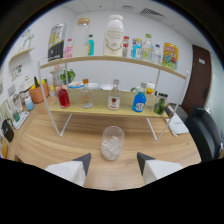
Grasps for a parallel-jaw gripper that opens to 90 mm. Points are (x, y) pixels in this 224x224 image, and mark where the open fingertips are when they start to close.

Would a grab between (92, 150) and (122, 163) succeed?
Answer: No

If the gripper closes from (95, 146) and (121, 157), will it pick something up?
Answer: No

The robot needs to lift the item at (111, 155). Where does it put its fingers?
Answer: [[100, 137], [126, 142]]

